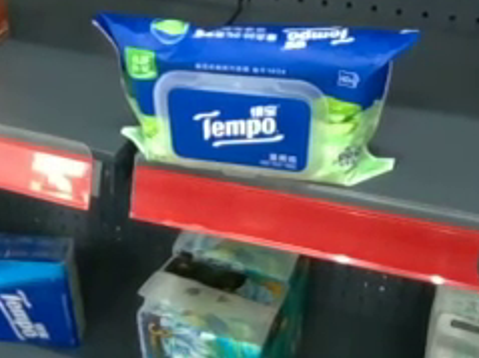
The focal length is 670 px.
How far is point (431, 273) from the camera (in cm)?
43.8
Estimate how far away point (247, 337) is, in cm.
62.3
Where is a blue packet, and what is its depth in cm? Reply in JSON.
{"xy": [253, 95], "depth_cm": 41.8}
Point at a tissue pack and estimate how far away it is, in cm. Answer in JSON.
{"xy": [27, 299], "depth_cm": 78.0}
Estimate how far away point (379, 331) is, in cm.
87.0
